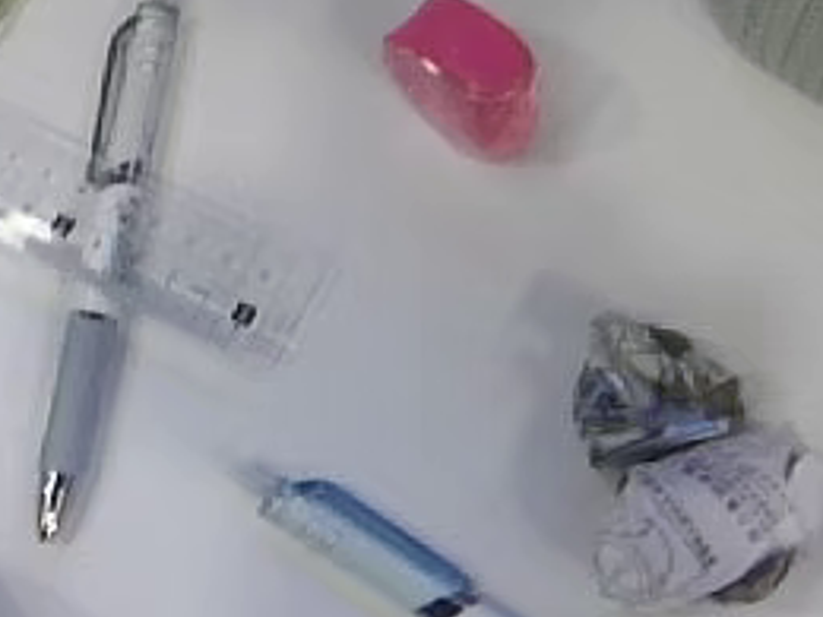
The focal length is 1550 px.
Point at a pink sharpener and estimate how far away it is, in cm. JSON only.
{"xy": [457, 58], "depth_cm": 35.1}
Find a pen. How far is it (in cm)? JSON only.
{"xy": [147, 39], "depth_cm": 38.7}
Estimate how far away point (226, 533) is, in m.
0.363
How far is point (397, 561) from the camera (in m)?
0.349
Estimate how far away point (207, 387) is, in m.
0.372
